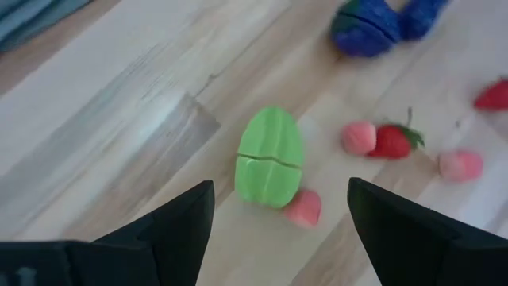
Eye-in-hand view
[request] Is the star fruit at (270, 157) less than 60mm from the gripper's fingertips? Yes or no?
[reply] no
